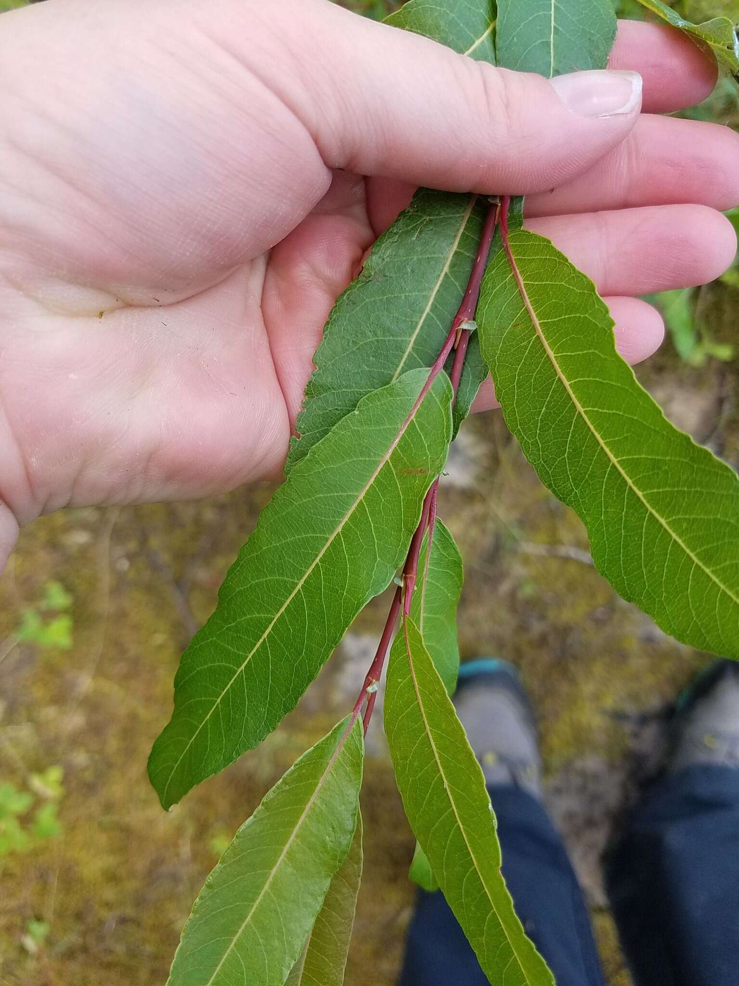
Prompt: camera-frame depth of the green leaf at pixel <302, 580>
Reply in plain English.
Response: 15.9 cm.

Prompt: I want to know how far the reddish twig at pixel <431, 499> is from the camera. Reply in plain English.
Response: Estimated at 17.5 cm.

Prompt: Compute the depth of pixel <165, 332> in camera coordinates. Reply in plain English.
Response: The depth is 20.3 cm.

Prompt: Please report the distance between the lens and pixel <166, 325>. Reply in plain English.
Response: 20.3 cm.

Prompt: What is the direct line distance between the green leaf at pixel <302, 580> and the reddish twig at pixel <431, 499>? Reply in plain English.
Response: About 3.2 cm.

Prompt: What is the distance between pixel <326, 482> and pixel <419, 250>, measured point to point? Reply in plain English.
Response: Looks like 5.4 cm.

